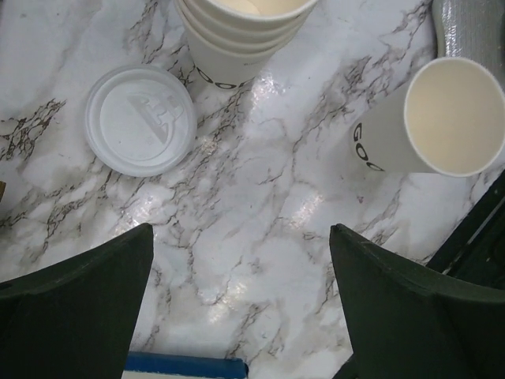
The white lid is roughly 9.2 cm across.
